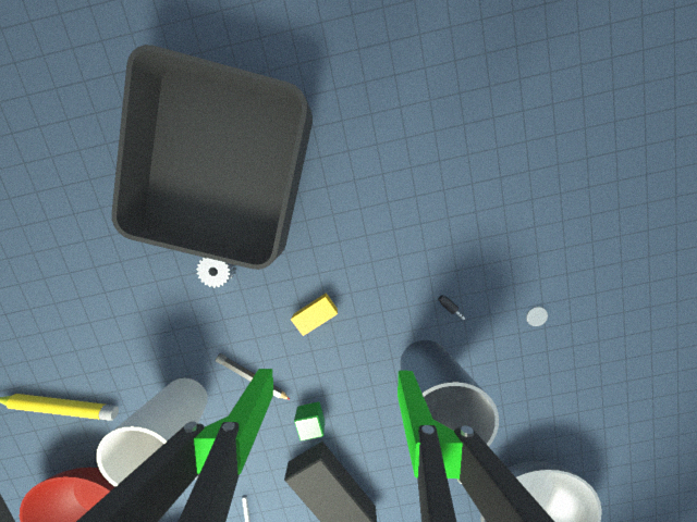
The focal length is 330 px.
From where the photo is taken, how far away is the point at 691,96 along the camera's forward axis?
30.5 centimetres

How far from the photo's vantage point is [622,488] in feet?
1.303

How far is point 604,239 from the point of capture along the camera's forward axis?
13.11 inches

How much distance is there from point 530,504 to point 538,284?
0.285m

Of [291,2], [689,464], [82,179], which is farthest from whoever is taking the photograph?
[689,464]

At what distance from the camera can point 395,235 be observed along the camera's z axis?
0.331 metres

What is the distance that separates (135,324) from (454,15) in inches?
16.79

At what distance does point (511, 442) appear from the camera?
1.256 ft

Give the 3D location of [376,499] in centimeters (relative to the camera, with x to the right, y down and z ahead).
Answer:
(3.3, 28.6, 39.9)

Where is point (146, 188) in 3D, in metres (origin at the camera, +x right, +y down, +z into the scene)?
(-0.191, -0.068, 0.315)

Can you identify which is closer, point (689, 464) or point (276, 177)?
point (276, 177)

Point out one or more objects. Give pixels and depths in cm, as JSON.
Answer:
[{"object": "tray", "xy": [208, 158], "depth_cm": 31.2}, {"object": "cube", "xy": [309, 421], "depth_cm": 34.7}, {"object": "cup", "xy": [450, 399], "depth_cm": 33.0}, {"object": "pencil", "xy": [245, 373], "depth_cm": 35.4}, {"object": "gear", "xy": [212, 274], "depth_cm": 32.2}, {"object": "block", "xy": [314, 314], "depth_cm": 33.4}]

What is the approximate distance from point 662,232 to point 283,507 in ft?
1.679

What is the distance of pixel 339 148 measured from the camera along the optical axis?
314 millimetres

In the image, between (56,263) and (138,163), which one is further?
(56,263)

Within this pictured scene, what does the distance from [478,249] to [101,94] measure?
382 mm

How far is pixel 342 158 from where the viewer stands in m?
0.316

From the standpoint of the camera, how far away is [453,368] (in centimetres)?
28.7
